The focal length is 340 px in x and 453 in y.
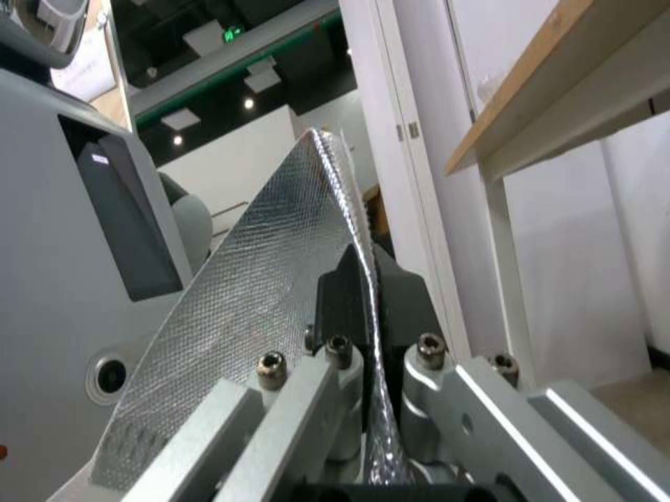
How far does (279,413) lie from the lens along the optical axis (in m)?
0.07

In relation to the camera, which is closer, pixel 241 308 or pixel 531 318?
pixel 241 308

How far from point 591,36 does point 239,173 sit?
3351 millimetres

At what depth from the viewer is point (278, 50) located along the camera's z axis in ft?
13.05

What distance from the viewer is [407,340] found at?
3.76 inches

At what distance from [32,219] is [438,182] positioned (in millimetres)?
1241

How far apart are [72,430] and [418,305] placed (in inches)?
10.44

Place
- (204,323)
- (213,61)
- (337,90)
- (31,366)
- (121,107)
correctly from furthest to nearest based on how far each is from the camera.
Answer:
(337,90) → (213,61) → (121,107) → (31,366) → (204,323)

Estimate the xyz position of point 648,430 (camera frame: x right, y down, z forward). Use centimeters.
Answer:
(92.0, 39.1, 98.8)

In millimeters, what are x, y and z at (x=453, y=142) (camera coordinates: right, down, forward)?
(450, -317, 1289)

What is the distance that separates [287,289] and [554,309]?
1.38 meters

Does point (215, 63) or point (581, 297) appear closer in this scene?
point (581, 297)

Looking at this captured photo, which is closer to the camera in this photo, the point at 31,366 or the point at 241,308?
the point at 241,308

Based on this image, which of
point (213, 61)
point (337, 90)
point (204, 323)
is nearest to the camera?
point (204, 323)

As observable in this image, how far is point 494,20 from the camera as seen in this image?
1.25 m

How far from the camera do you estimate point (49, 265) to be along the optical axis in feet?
0.83

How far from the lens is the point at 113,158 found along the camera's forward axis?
34.6 cm

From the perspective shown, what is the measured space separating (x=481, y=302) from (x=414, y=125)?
0.58 m

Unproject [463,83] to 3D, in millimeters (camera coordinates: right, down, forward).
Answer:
(486, -483, 1276)

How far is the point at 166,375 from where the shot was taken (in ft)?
0.49

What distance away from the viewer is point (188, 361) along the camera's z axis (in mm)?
153

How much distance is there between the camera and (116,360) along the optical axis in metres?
0.28

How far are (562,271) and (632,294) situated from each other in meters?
0.25
